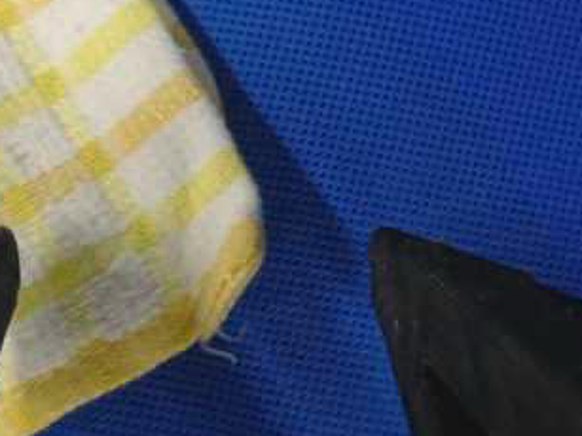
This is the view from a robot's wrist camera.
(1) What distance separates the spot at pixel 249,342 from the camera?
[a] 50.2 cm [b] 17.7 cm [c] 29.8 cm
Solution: [b] 17.7 cm
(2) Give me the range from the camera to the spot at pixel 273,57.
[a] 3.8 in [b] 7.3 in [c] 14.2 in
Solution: [b] 7.3 in
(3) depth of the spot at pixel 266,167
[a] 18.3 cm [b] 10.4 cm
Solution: [a] 18.3 cm
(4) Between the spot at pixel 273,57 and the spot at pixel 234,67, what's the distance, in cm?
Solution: 0.6 cm
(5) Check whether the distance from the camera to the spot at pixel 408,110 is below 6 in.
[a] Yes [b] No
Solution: [b] No
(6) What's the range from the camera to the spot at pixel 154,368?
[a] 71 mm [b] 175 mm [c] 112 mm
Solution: [b] 175 mm
